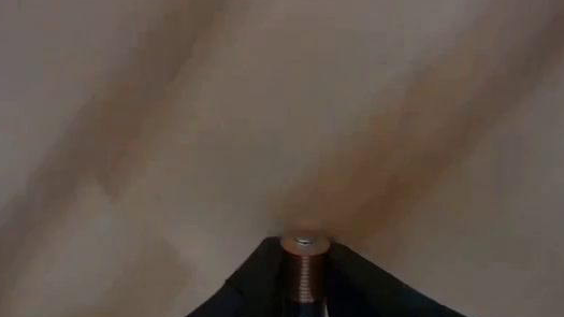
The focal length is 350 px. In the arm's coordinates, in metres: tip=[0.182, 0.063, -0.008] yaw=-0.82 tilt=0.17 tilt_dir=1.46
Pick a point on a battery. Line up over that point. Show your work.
Battery: pixel (304, 286)
Spot straight below the gripper: (300, 253)
Gap right in the picture ≈ 0.002 m
Gap up in the picture ≈ -0.003 m
Picture right, in the arm's axes = (cos(yaw), sin(yaw)) = (cos(-0.82), sin(-0.82)) = (0.682, -0.731)
Picture up, in the arm's axes = (-sin(yaw), cos(yaw)) = (0.731, 0.682)
Move = gap right × picture right + gap up × picture up = 0.002 × (0.682, -0.731) + (-0.003) × (0.731, 0.682) = (-0.001, -0.004) m
New position = tip + move = (0.182, 0.063) + (-0.001, -0.004) = (0.181, 0.059) m
Length of the move = √((-0.001)² + (-0.004)²) = 0.004 m
Lined up to begin with (within 0.02 m)? 0.004 < 0.02, so yes
